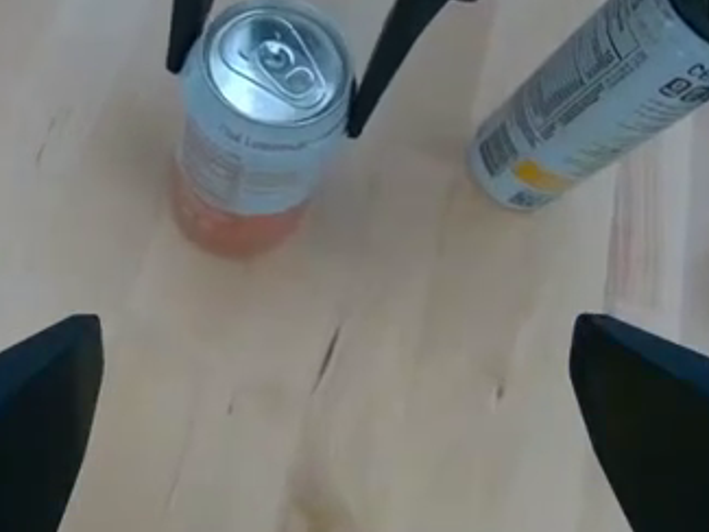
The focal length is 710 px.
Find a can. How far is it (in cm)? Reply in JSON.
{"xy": [697, 20], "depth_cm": 24.6}
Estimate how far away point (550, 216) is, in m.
0.389
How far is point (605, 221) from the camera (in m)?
0.395
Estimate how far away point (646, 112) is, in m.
0.281
